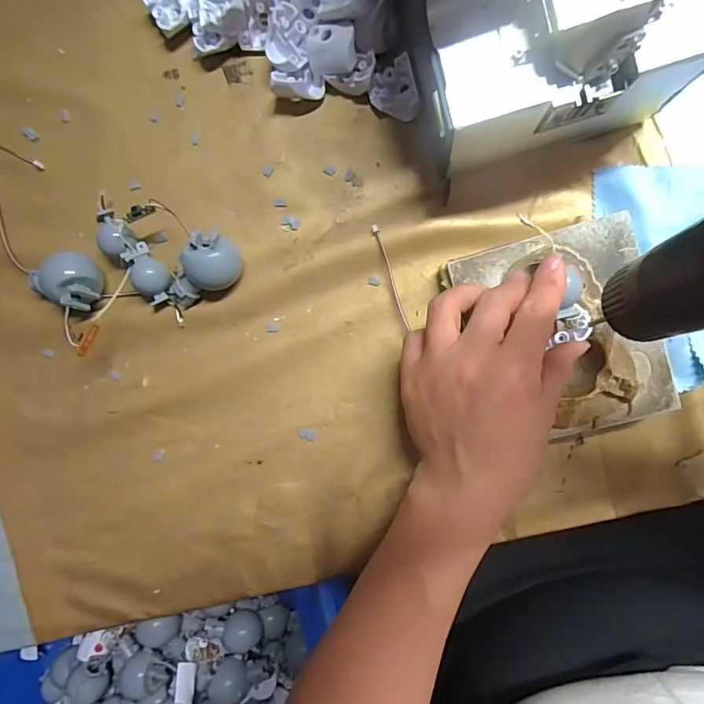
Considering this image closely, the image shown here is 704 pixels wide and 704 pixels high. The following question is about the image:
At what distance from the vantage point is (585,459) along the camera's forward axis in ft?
0.954

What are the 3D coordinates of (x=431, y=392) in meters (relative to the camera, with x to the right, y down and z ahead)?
(0.039, 0.020, 0.230)

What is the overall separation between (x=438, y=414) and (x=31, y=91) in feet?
1.228

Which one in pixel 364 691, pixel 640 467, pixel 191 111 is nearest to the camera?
pixel 364 691

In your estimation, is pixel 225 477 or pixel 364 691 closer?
pixel 364 691

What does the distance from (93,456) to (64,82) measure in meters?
0.274

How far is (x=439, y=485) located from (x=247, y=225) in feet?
0.680

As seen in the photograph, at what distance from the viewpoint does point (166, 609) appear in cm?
33.9

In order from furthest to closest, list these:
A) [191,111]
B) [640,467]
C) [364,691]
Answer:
[191,111] → [640,467] → [364,691]

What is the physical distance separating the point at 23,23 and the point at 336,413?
0.373 m

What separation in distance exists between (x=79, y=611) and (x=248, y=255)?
0.983ft

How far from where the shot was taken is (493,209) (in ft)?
0.962

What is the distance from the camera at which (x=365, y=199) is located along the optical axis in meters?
0.303

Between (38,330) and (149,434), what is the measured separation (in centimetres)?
11.3

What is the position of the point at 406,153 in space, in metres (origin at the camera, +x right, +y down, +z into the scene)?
(0.035, -0.128, 0.300)

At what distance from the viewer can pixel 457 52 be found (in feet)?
0.822

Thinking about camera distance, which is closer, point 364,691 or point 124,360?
point 364,691

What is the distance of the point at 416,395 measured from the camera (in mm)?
237

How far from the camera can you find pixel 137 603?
0.339 m

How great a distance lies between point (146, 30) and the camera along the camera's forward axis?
330 mm

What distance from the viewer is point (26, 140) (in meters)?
0.342

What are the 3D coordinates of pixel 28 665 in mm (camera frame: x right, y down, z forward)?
(-349, 338, 503)
